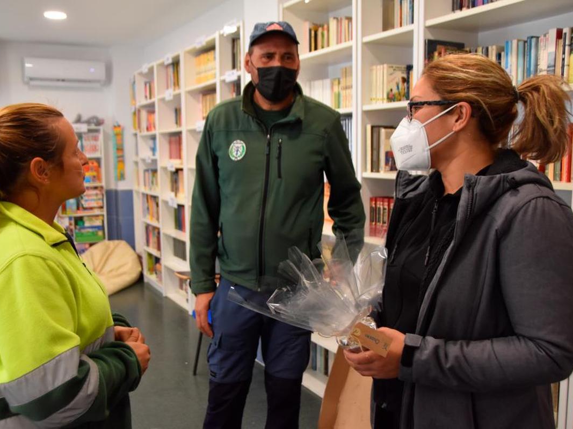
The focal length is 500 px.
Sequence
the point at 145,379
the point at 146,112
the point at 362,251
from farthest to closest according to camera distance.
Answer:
the point at 146,112 > the point at 145,379 > the point at 362,251

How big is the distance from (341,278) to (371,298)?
11 cm

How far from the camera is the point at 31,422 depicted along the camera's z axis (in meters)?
1.06

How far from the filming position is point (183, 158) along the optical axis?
16.1 ft

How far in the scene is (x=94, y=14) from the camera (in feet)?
16.1

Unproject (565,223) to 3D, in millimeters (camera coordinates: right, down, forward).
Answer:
(544, 18, 989)

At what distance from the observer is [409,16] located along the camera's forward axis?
99.1 inches

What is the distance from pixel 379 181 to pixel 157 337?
2484mm

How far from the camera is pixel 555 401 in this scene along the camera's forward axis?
6.70ft

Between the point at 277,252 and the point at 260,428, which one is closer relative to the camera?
the point at 277,252

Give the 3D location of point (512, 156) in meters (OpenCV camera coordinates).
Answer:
(0.51, -0.13, 1.15)

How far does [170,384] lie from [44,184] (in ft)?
8.11

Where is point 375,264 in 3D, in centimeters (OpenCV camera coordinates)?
(24, 13, 137)

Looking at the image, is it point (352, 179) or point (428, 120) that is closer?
point (428, 120)

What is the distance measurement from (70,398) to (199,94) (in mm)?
4152

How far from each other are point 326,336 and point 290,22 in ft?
7.64

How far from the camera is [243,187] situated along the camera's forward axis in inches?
73.2

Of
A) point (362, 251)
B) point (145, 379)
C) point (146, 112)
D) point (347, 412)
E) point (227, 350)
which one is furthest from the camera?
point (146, 112)

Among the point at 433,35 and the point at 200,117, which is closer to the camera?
the point at 433,35

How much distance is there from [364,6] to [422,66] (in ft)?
1.70

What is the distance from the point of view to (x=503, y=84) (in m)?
1.17

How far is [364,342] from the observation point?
1.13 metres

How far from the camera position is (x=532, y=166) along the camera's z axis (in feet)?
3.58
